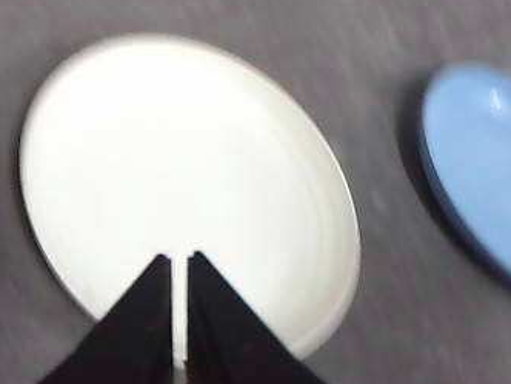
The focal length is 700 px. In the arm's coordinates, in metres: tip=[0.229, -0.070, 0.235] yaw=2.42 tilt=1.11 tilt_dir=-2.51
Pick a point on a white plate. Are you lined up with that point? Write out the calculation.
White plate: pixel (187, 182)
Where the gripper would land, going straight down: below the picture
Error right in the picture ≈ 0.091 m
Error up in the picture ≈ 0.176 m
Picture right, in the arm's axes = (cos(yaw), sin(yaw)) = (cos(2.42), sin(2.42)) = (-0.751, 0.661)
Picture up, in the arm's axes = (-sin(yaw), cos(yaw)) = (-0.661, -0.751)
Move = error right × picture right + error up × picture up = 0.091 × (-0.751, 0.661) + 0.176 × (-0.661, -0.751) = (-0.185, -0.072) m
Goal = tip + move = (0.229, -0.070) + (-0.185, -0.072) = (0.044, -0.142) m
Length of the move = √((-0.185)² + (-0.072)²) = 0.199 m
Lined up (within 0.02 m)? 0.199 ≥ 0.02, so no
